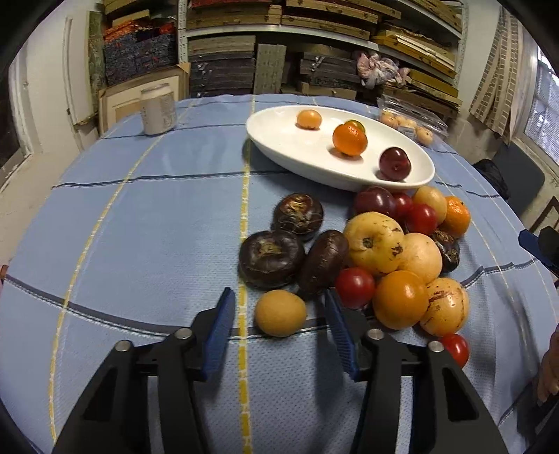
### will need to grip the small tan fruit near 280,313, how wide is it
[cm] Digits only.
2.9

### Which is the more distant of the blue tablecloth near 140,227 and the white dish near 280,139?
white dish

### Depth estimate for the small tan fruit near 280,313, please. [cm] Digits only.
10.6

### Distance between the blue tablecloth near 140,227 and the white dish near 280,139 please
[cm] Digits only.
20.9

